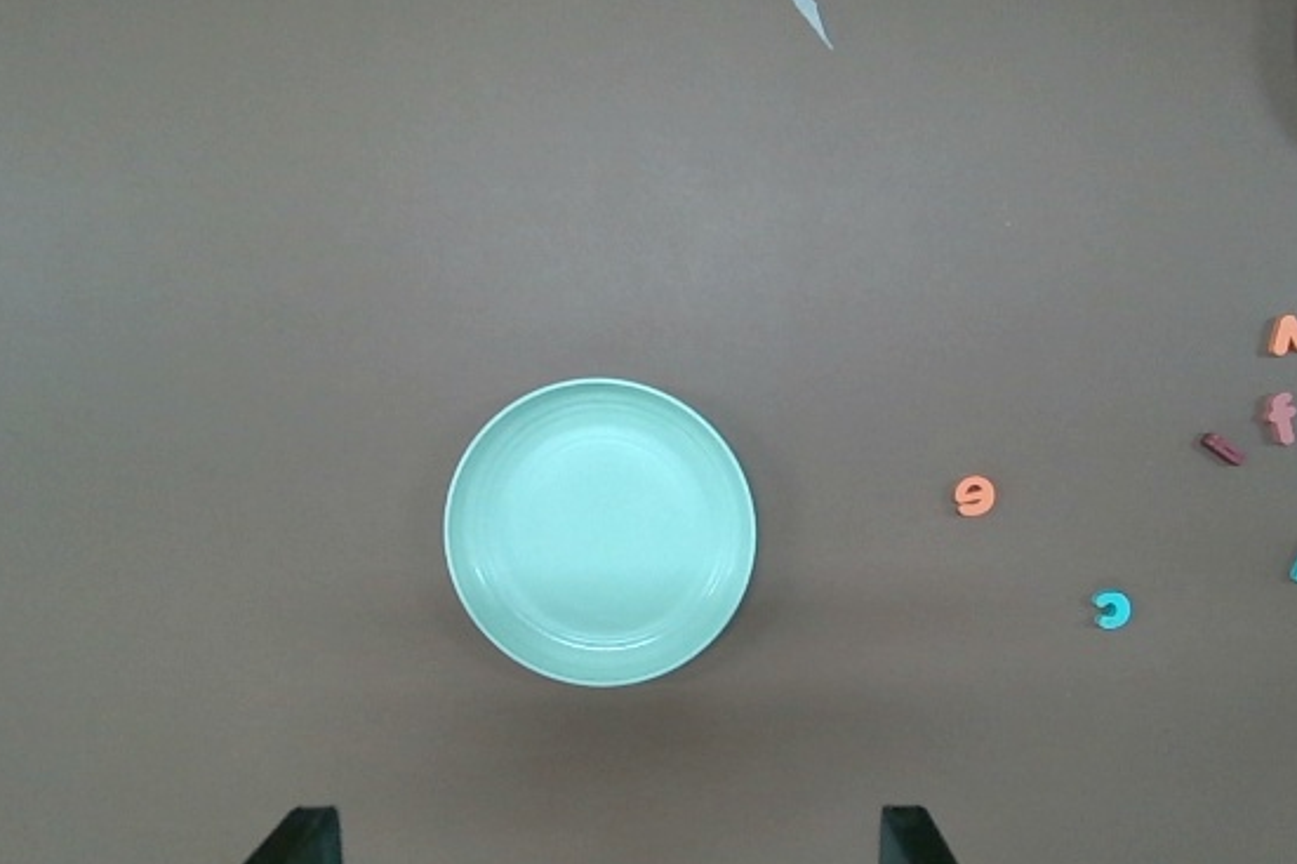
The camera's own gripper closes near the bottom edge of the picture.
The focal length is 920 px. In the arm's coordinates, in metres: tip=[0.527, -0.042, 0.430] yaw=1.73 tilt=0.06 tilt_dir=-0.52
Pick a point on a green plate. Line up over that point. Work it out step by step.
Green plate: at (599, 512)
Spot straight below the gripper: (682, 486)
Gap right in the image ≈ -0.055 m
Gap up in the image ≈ -0.015 m
Image right, in the arm's axes = (cos(yaw), sin(yaw)) = (cos(1.73), sin(1.73)) = (-0.159, 0.987)
Image up, in the arm's axes = (-sin(yaw), cos(yaw)) = (-0.987, -0.159)
Move = gap right × image right + gap up × image up = -0.055 × (-0.159, 0.987) + (-0.015) × (-0.987, -0.159) = (0.024, -0.052) m
New position = tip + move = (0.527, -0.042) + (0.024, -0.052) = (0.551, -0.094) m
Length of the move = √(0.024² + (-0.052)²) = 0.057 m
Already lined up (within 0.02 m)? 0.057 ≥ 0.02, so no
